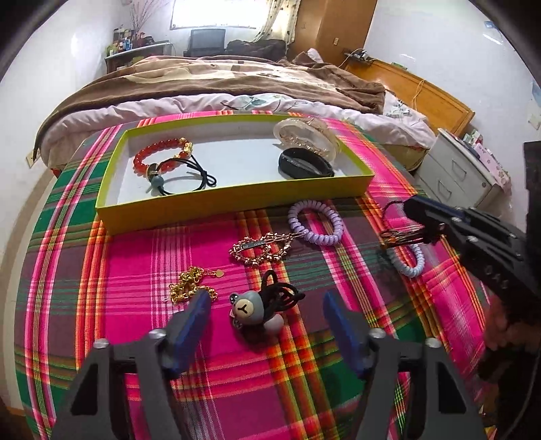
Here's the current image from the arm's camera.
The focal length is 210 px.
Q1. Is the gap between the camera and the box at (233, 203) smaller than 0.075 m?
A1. no

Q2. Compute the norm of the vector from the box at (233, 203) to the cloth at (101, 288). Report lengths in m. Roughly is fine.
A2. 0.13 m

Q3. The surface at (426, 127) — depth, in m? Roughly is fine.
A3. 0.82 m

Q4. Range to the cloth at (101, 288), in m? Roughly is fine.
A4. 0.12 m

